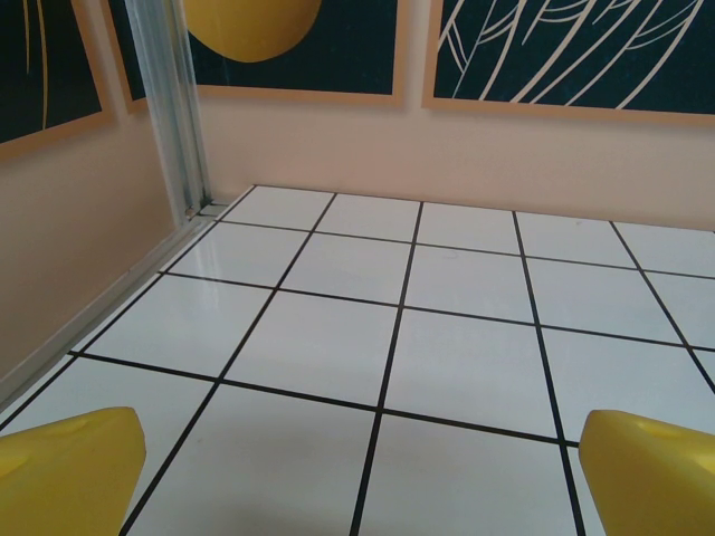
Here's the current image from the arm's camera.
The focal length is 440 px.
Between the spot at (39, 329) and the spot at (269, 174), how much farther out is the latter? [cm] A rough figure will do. 18 cm
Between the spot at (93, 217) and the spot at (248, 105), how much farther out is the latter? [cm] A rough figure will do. 9 cm
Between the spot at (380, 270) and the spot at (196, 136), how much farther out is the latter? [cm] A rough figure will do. 13 cm
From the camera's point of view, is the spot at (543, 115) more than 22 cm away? yes
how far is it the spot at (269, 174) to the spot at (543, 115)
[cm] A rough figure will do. 31 cm
